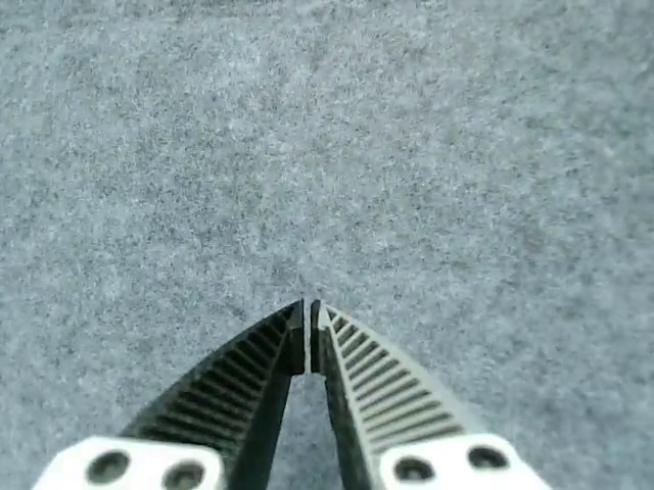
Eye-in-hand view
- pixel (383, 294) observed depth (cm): 14.3
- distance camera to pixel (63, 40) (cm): 19.6
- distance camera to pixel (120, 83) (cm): 18.4
